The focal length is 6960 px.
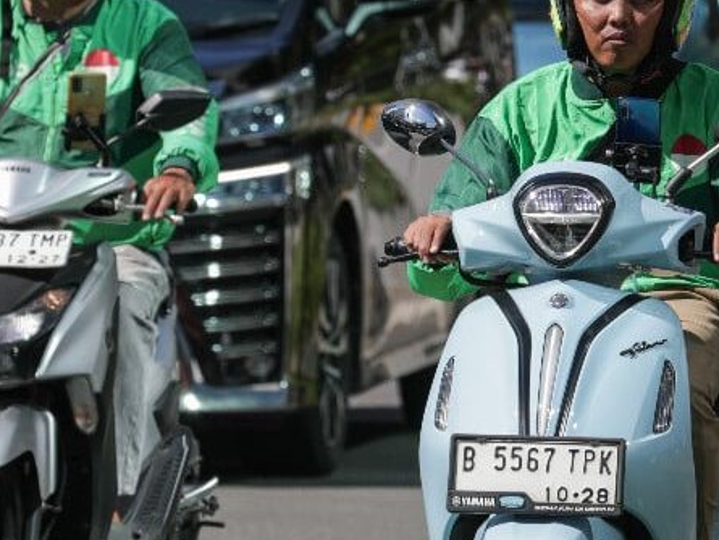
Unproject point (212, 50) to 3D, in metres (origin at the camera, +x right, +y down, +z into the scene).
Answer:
(-0.47, -0.69, 22.04)

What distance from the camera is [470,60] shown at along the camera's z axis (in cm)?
2614

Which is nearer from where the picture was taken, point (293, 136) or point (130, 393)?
point (130, 393)

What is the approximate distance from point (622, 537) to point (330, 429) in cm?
1210

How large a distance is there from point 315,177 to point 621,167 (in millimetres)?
10307

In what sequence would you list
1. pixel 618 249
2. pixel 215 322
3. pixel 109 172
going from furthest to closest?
pixel 215 322 → pixel 109 172 → pixel 618 249

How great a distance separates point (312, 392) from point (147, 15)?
597cm

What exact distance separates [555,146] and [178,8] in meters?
10.4

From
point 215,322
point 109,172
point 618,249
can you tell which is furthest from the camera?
point 215,322

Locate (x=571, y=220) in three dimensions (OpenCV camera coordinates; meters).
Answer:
(0.33, -0.08, 10.92)

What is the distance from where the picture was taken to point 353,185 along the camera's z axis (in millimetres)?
22995

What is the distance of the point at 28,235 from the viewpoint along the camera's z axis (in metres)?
14.9

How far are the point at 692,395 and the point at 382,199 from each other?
40.9ft

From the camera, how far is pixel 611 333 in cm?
1092

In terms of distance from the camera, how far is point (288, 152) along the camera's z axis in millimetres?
21964

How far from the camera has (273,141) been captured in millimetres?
21920

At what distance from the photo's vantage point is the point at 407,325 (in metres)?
24.5

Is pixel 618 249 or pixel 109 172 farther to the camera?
pixel 109 172

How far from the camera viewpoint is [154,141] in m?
16.3

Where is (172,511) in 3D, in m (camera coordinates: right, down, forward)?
(-0.43, 0.55, 15.90)

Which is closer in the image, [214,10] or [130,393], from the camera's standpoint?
[130,393]

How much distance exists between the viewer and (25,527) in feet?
48.8

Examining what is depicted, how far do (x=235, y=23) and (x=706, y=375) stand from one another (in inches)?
442
